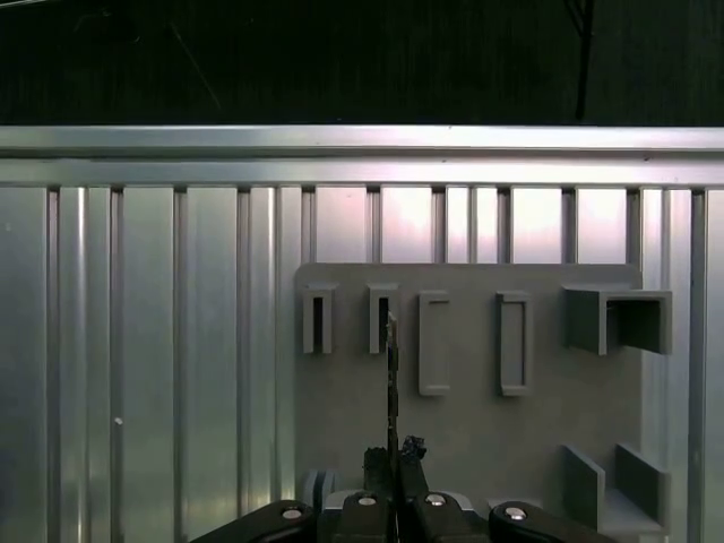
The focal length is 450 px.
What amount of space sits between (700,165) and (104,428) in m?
0.399

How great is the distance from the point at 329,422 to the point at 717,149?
28.7cm

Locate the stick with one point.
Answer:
(390, 373)

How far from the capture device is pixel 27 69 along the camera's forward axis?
1.074 meters

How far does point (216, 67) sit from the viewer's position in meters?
1.066

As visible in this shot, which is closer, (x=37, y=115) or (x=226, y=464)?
(x=226, y=464)

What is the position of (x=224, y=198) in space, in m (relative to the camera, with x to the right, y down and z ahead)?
(-0.083, -0.048, 0.273)

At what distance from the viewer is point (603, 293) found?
0.745 feet

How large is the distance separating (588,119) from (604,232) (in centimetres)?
94.2

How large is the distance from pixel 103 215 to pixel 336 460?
20.6 centimetres

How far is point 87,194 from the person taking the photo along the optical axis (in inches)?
10.74

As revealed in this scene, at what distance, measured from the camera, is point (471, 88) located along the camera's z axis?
105.5cm

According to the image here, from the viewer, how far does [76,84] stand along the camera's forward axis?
107.4 centimetres

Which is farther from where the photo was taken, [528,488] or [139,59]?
[139,59]

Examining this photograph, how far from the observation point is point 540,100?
1054 mm

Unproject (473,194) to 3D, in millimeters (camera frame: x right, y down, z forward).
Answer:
(69, -51, 273)

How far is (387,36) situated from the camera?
1.059 meters

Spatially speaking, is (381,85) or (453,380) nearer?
(453,380)

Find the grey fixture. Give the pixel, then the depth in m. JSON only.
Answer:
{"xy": [475, 441], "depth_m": 0.266}
